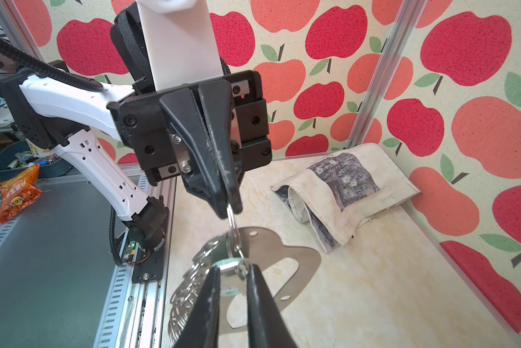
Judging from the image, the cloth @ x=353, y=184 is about 14 inches long.
